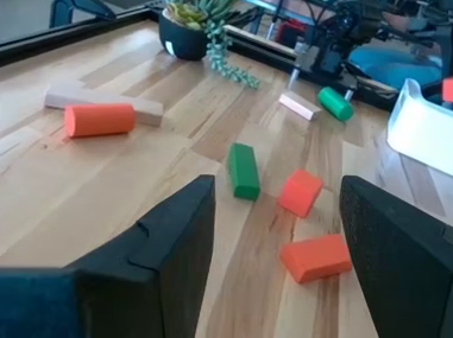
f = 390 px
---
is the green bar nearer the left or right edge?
right

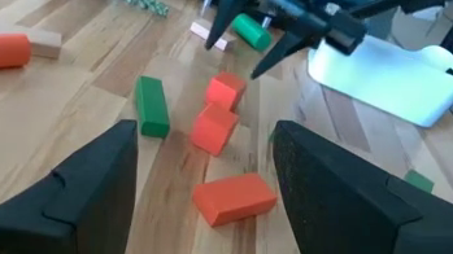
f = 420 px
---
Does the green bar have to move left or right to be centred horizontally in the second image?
right

